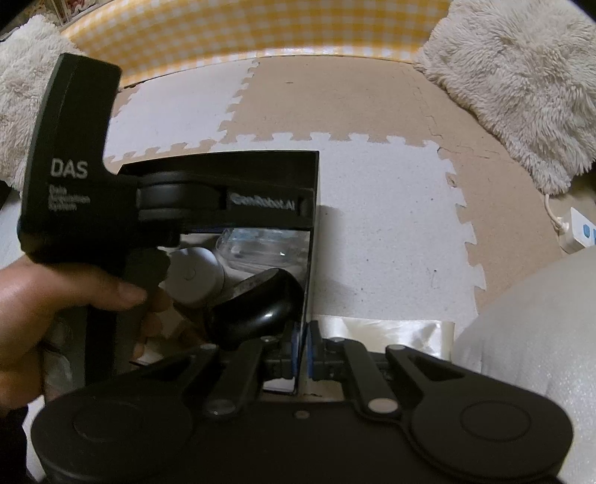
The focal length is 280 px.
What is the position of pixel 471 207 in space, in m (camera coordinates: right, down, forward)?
(0.181, -0.055, 0.259)

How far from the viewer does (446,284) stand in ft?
0.731

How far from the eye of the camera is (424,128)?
12.68 inches

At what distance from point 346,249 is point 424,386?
18.8 cm

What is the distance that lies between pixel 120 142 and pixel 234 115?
211mm

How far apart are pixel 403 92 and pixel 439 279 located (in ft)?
1.060

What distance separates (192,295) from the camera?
0.688 ft

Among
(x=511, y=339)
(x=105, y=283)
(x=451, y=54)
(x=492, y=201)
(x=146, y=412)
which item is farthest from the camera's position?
(x=451, y=54)

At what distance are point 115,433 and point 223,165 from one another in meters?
0.225

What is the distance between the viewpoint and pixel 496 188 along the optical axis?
0.271m

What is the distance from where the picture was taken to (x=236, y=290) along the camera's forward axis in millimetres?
200

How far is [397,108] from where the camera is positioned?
0.345 metres

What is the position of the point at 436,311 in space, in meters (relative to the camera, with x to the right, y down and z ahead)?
(0.111, 0.045, 0.212)

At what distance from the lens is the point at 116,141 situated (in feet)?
1.203

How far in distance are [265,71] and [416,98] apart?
27.1 centimetres

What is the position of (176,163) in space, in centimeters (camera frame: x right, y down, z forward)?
(-11.9, -8.7, 22.6)

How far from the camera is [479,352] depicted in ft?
0.483

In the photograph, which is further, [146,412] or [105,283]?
[105,283]

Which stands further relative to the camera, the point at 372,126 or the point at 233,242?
the point at 372,126

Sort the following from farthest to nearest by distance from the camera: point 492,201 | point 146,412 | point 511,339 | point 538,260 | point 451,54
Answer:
point 451,54, point 492,201, point 538,260, point 511,339, point 146,412

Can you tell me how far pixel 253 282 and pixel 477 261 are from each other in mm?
206

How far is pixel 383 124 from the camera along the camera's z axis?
1.070 feet

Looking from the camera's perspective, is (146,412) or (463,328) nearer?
(146,412)
